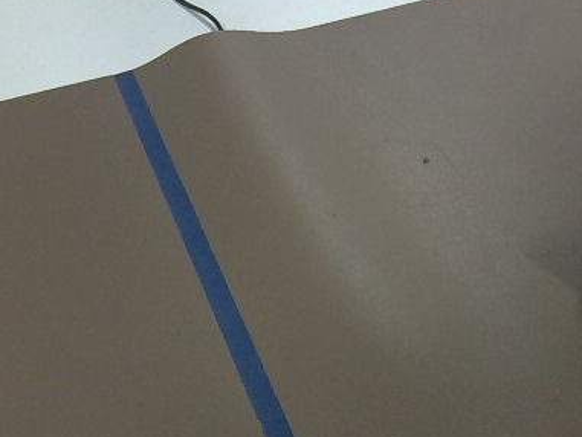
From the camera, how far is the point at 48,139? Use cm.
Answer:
36.1
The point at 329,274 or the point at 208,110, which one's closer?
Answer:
point at 329,274
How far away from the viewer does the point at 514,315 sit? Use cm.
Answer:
29.9
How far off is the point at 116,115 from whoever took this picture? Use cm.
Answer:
37.2
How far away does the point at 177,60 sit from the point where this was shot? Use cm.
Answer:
39.6
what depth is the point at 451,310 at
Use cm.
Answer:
30.0
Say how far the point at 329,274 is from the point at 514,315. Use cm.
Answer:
8.2
